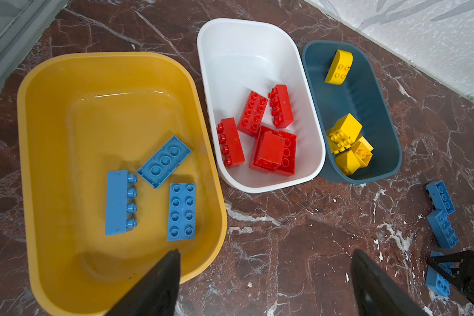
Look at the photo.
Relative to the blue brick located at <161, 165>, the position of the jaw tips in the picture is lower.
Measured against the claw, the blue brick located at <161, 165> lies left.
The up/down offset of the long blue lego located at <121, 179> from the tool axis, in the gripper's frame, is 5 cm down.
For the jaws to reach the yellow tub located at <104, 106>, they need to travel 21 cm to the left, 0 cm up and 21 cm forward.
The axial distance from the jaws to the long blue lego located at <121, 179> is 14 cm.
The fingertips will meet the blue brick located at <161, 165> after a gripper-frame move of 13 cm to the left, 6 cm down and 18 cm forward.
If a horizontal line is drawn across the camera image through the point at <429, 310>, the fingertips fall above it.
